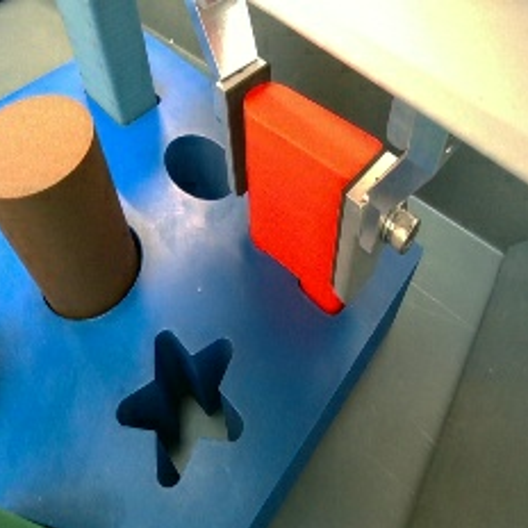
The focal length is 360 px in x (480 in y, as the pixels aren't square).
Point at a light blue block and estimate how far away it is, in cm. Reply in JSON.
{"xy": [105, 37], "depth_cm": 16.6}
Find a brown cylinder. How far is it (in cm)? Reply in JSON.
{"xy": [58, 203], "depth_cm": 11.1}
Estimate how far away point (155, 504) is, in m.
0.117
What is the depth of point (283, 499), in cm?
15.5
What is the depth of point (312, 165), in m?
0.117
